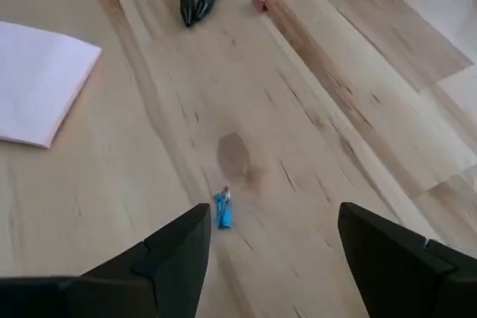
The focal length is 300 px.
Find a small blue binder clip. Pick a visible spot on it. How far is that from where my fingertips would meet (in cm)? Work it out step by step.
Where the fingertips would meet: at (280, 214), depth ≈ 10.9 cm
Small blue binder clip: at (223, 210), depth ≈ 14.2 cm
Ahead = object depth - fingertip depth = 14.2 - 10.9 = 3.3 cm
Right of the fingertips ≈ -2.4 cm
Down from the fingertips ≈ 0.4 cm
Total distance = sqrt(ahead^2 + right^2 + down^2) = sqrt(3.3^2 + (-2.4)^2 + 0.4^2) = 4.1 cm
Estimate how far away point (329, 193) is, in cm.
14.4
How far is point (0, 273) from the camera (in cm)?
13.5
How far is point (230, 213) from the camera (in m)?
0.14
